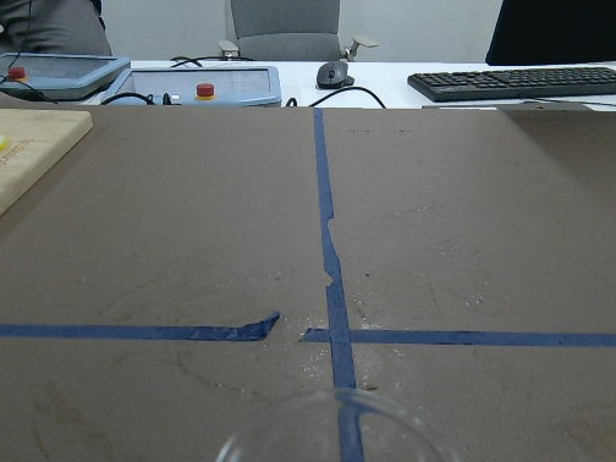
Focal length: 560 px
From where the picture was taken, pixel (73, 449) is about 22.8 cm away.
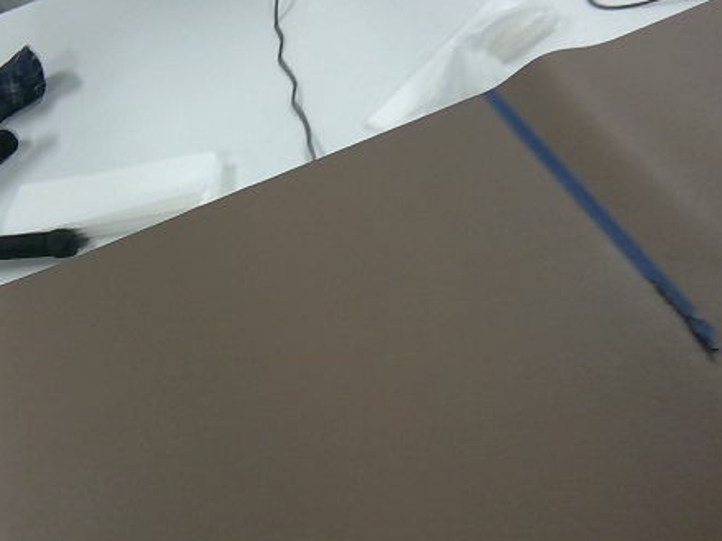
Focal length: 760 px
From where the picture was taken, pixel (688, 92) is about 51.3 cm away.
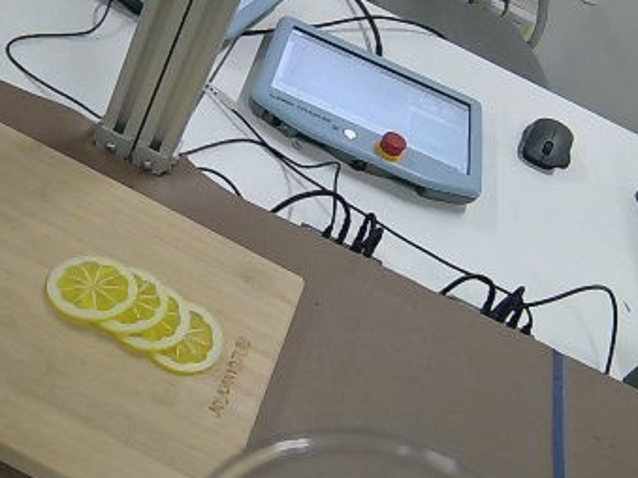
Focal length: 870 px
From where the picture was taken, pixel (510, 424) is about 69.4 cm away.
